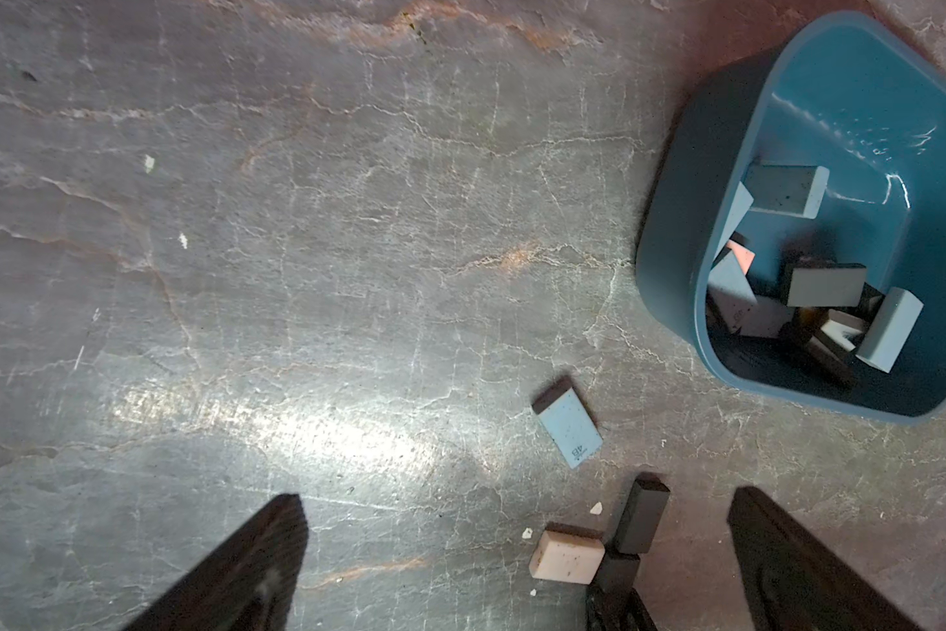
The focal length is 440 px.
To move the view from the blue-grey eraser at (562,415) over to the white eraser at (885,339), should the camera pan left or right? right
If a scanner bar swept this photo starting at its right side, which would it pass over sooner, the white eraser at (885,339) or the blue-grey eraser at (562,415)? the white eraser
